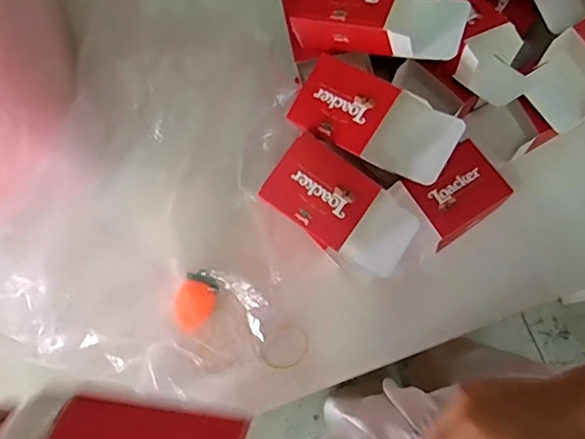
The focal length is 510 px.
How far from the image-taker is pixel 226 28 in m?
0.65

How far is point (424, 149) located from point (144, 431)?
0.38m

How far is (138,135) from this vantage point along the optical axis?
57.2cm

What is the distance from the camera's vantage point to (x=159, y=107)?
0.57 m

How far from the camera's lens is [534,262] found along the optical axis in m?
0.60

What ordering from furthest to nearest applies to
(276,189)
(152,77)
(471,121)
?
(471,121)
(152,77)
(276,189)

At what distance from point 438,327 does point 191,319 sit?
0.28 metres

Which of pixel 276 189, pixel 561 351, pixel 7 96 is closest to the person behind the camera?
pixel 7 96

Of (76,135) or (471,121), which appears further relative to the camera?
(471,121)

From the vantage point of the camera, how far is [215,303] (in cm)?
57.0

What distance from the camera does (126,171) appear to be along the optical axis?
0.57m

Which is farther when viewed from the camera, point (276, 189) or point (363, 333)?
point (363, 333)

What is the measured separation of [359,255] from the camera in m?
0.55

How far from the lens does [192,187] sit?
590mm

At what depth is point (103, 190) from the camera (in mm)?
565

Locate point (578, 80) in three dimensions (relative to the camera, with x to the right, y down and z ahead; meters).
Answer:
(0.318, -0.154, 0.569)

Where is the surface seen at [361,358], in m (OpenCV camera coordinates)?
(0.078, 0.157, 0.577)

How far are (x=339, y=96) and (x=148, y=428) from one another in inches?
14.15

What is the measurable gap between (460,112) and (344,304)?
0.826 ft

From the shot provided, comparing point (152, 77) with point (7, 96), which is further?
point (152, 77)

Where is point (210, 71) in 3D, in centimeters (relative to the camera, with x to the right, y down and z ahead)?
(-10.1, -18.2, 62.6)

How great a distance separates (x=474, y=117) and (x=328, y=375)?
365mm

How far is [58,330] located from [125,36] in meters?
0.36
